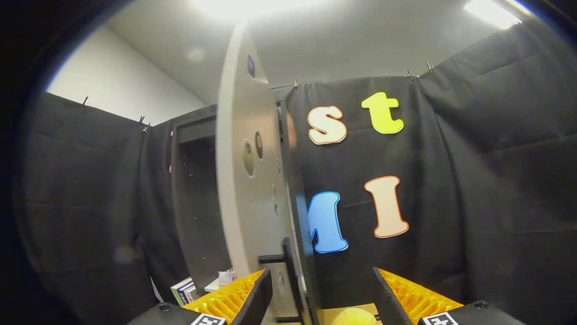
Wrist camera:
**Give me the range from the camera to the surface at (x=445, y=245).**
~59.4 cm

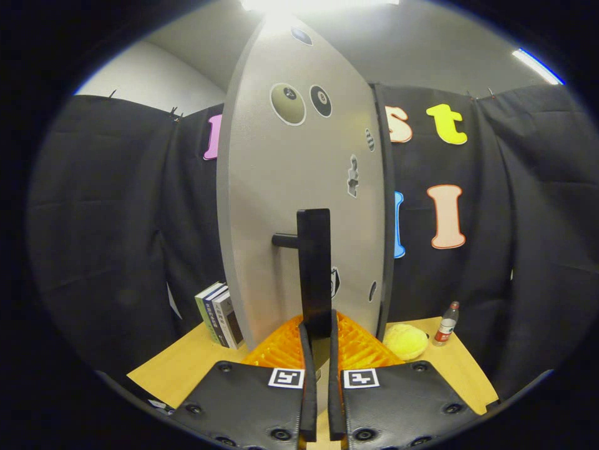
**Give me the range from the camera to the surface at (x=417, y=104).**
~58.5 cm

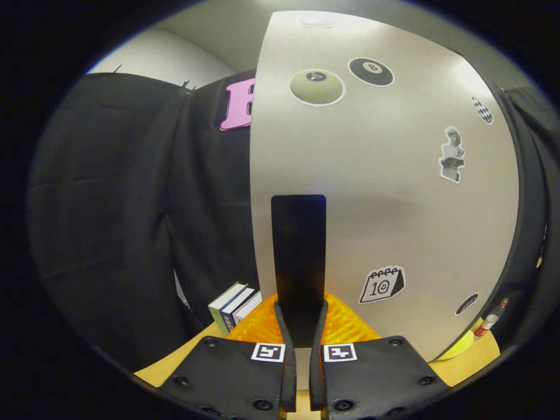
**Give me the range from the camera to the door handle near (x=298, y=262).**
~11.5 cm

